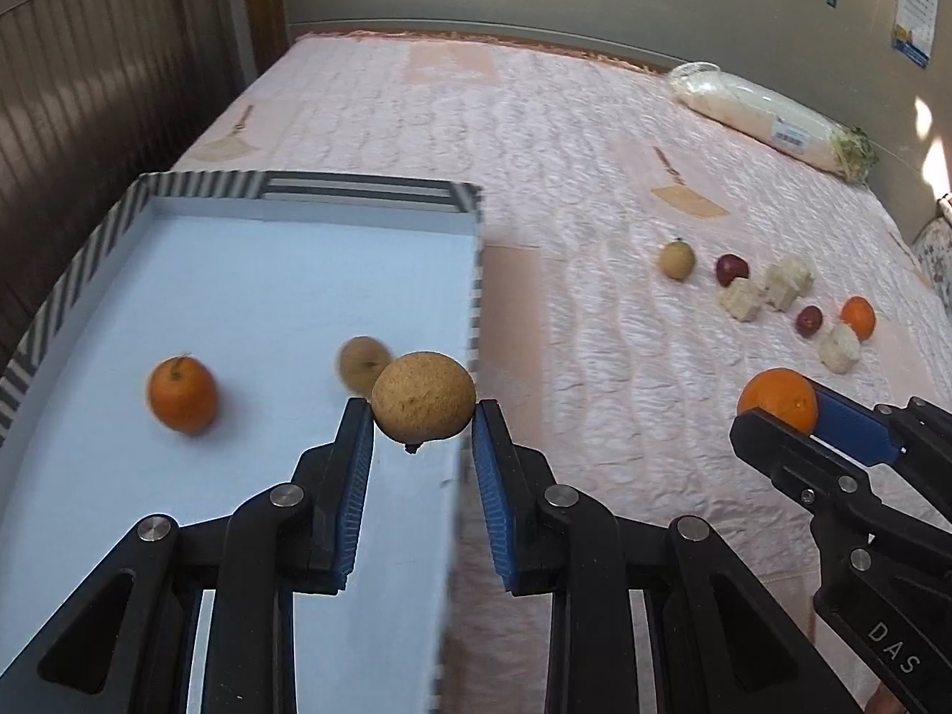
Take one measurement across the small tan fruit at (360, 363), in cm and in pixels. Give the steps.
Actual size ≈ 2.4 cm
Opposite edges: (345, 387), (376, 338)
Size in the image = √((376 - 345)² + (387 - 338)²) = 58 px
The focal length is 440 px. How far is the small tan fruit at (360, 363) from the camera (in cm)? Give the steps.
Distance from the camera = focal length · actual size / size in the image = 440 · 2.4 / 58 = 18.2 cm
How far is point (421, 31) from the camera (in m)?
0.540
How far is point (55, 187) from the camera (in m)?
0.309
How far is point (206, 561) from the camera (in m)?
0.063
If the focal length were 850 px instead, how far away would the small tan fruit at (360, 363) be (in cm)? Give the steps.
Distance from the camera = focal length · actual size / size in the image = 850 · 2.4 / 58 = 35.2 cm
